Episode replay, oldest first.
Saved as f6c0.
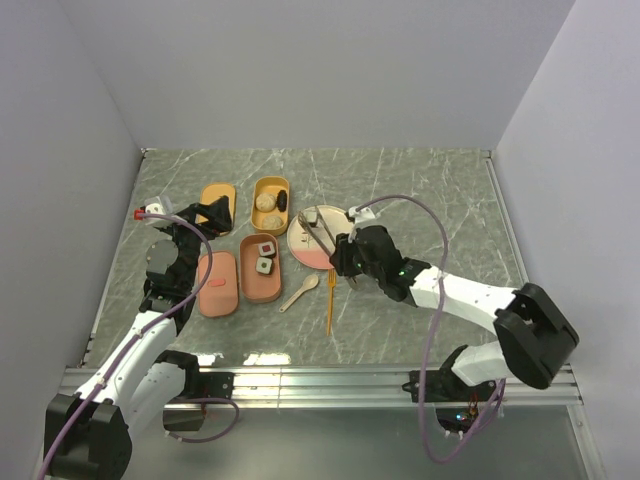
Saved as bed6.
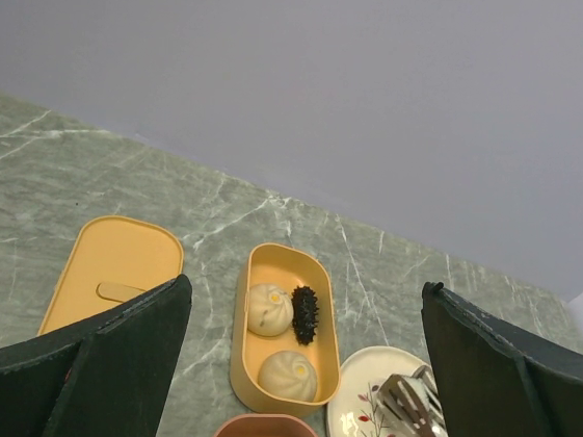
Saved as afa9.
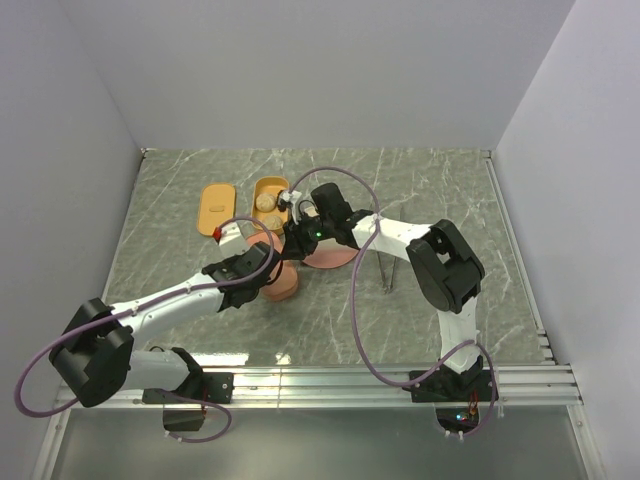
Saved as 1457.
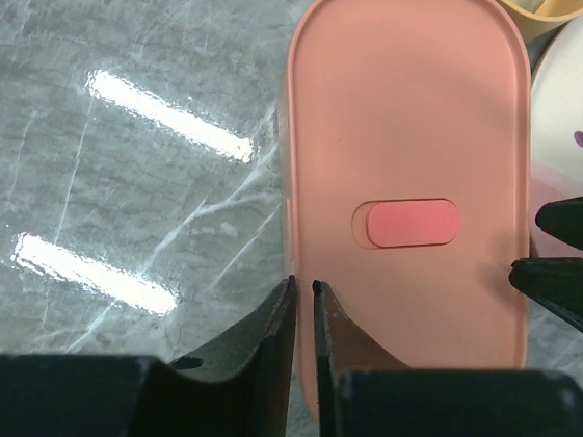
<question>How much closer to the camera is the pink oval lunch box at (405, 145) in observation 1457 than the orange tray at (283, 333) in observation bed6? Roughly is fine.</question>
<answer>11 in</answer>
